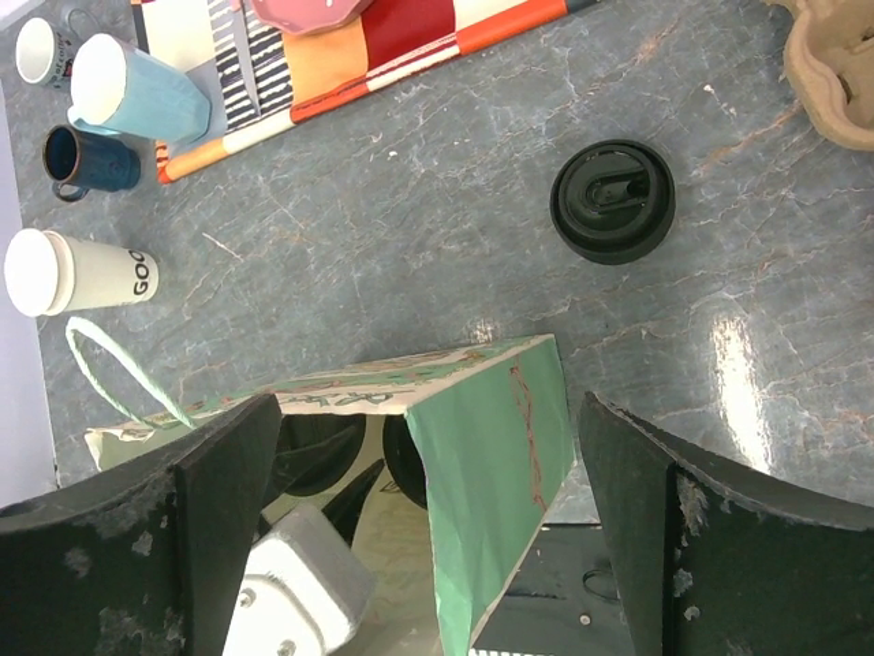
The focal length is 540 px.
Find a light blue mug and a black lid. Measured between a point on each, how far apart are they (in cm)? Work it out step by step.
Light blue mug: pixel (126, 92), depth ≈ 49.1 cm
Black lid: pixel (611, 204), depth ≈ 38.5 cm
Difference across the image ≈ 43.4 cm
Depth difference = 49.1 - 38.5 = 10.6 cm
Total distance = √(difference across the image² + depth difference²) = √(43.4² + 10.6²) = 44.7 cm
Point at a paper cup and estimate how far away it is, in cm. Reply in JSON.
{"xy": [56, 274], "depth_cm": 52.5}
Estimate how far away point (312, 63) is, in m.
0.533
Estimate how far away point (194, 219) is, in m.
0.615
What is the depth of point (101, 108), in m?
0.503
